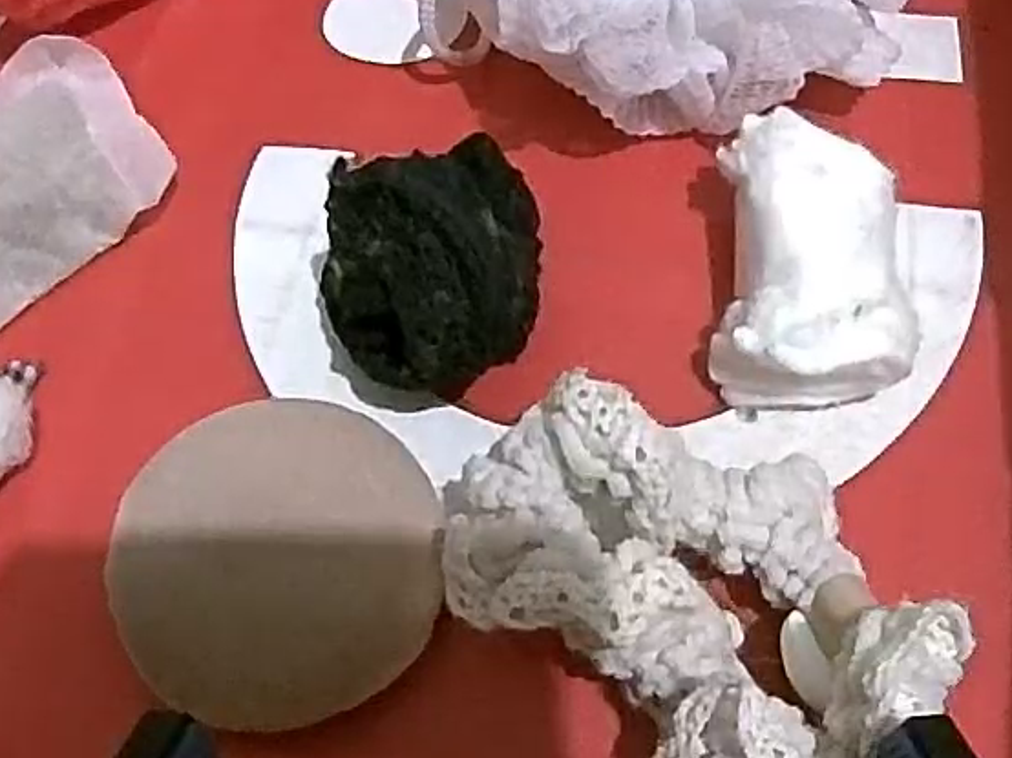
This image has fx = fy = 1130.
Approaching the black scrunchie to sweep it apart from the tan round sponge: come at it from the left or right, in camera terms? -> Left.
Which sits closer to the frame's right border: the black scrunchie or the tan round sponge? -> The black scrunchie.
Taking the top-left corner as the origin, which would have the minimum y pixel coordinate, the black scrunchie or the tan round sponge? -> The black scrunchie.
